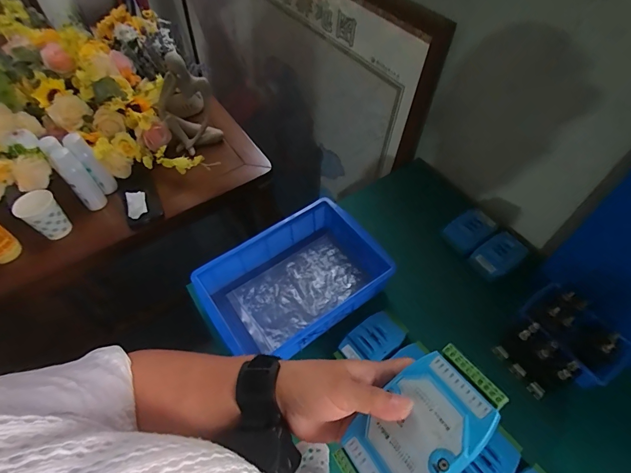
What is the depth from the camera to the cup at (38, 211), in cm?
74.9
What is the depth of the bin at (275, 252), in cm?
62.6
